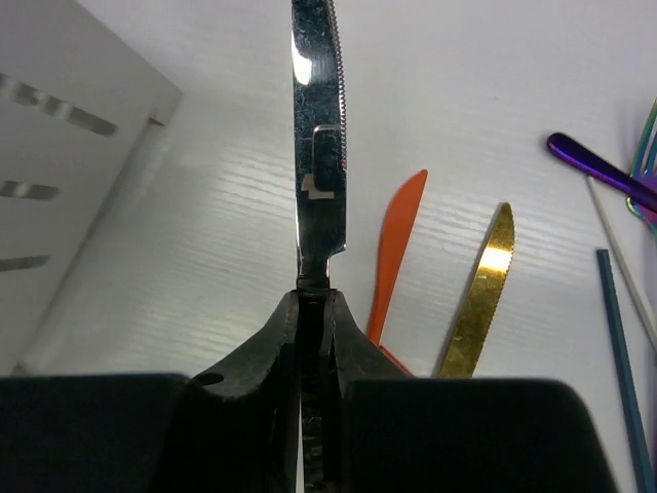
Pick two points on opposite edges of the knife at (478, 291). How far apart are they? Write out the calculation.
Physical size ≈ 1.6 cm
Edge pixels: (468, 288), (498, 299)
Size in pixels = √((498 − 468)² + (299 − 288)²) = 32 px
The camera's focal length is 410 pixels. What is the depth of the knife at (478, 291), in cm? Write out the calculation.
Distance = focal length × physical size / size in pixels = 410 × 1.6 / 32 = 20.5 cm
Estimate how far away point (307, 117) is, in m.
0.123
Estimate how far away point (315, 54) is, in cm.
12.0
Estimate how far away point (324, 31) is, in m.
0.119
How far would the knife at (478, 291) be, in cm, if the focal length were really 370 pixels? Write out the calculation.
Distance = focal length × physical size / size in pixels = 370 × 1.6 / 32 = 18.5 cm
